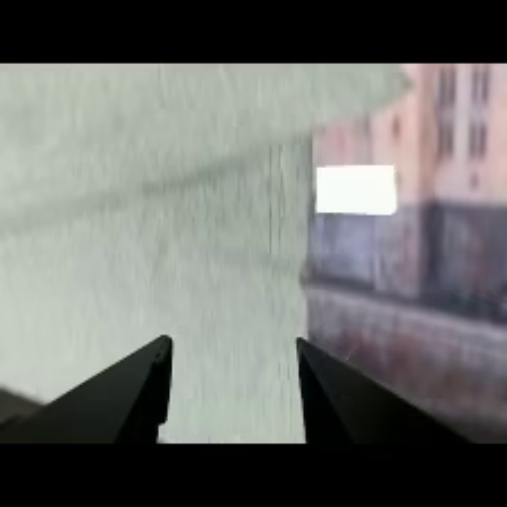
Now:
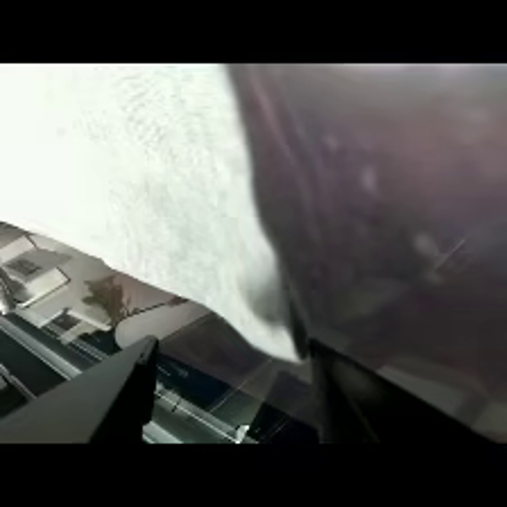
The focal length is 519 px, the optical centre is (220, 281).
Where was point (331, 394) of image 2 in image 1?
on the gripper
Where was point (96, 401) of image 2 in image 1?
on the gripper
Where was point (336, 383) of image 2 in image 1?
on the gripper
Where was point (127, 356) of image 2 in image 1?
on the gripper
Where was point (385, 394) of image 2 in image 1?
on the gripper
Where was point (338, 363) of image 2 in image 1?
on the gripper
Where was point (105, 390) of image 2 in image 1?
on the gripper
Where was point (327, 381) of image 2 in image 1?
on the gripper
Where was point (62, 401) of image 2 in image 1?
on the gripper
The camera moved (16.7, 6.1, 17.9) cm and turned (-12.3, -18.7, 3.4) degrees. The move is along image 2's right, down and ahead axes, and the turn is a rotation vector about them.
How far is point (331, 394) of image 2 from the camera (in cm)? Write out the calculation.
Same point in image 1: it moves with the camera, so can't triangulate
Depth by eye: about 16.7 cm
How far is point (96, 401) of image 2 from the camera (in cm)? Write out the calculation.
Same point in image 1: it moves with the camera, so can't triangulate
Depth by eye: about 13.6 cm
